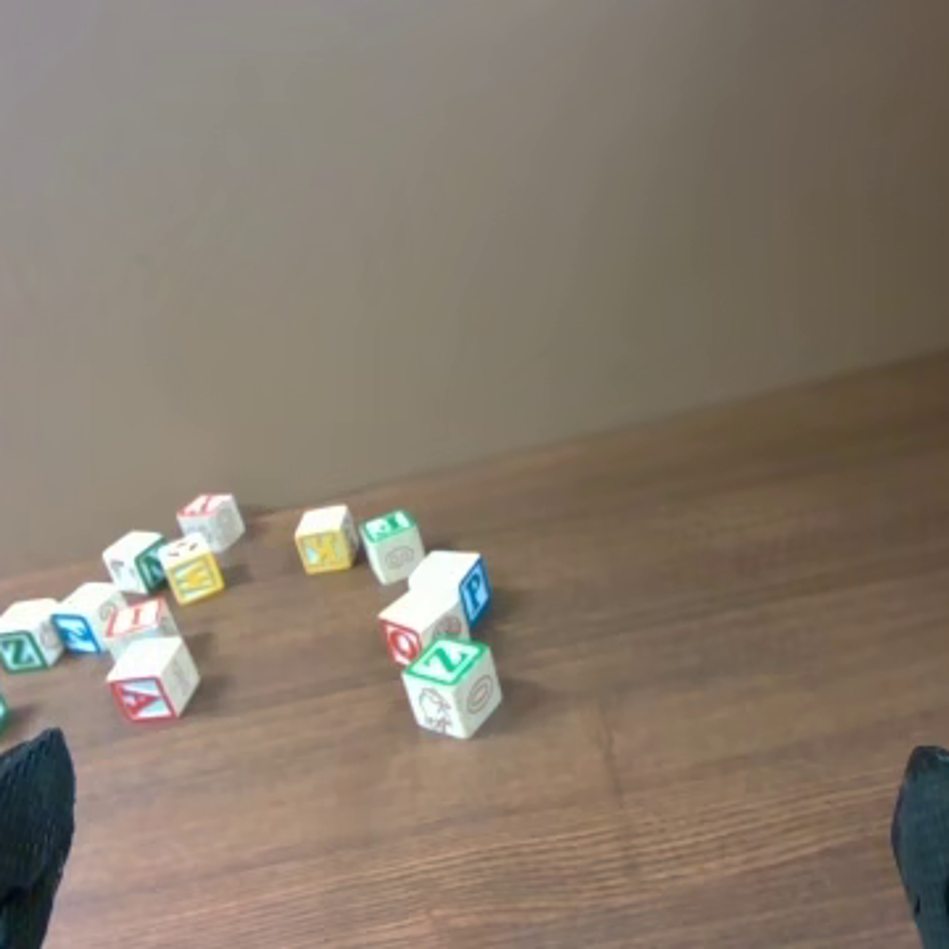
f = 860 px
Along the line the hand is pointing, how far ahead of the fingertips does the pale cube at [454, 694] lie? 22.5 cm
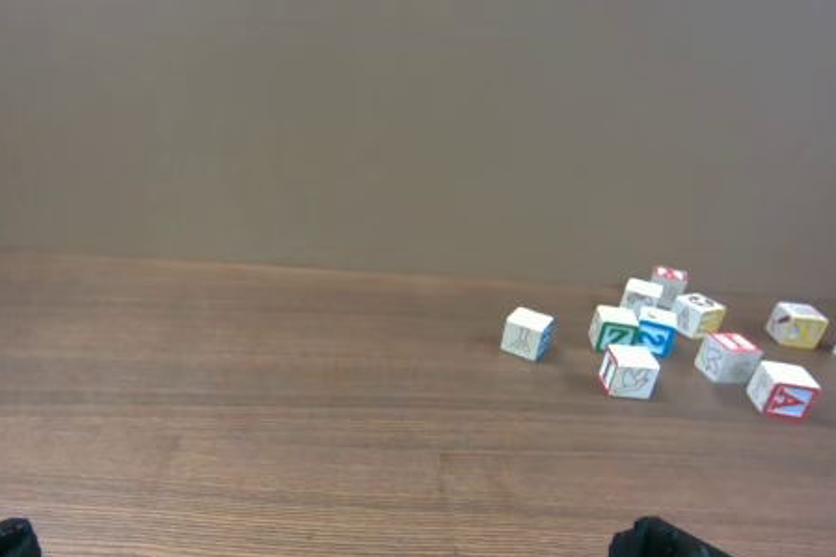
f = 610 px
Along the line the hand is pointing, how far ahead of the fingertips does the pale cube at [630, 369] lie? 31.7 cm
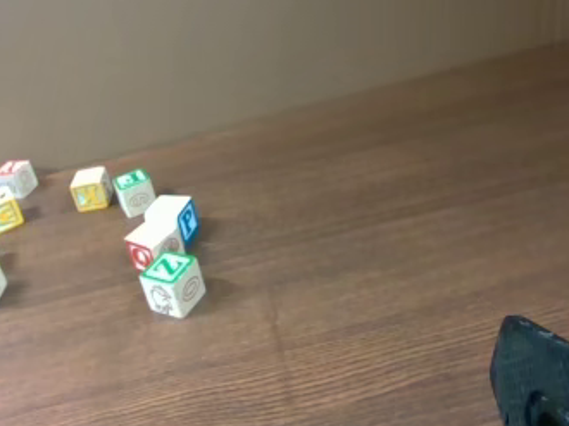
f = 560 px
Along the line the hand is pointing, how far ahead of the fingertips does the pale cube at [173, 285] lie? 22.4 cm
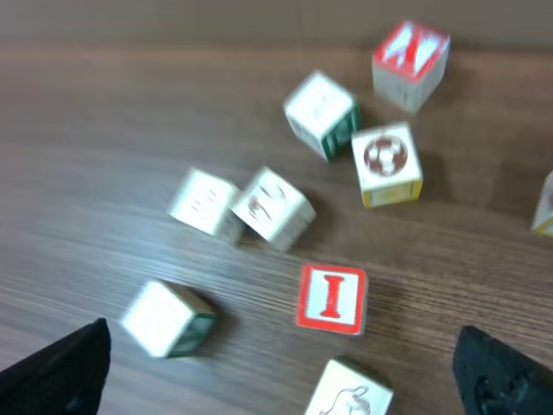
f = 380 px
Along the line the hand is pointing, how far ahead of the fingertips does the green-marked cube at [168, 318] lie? 8.3 cm
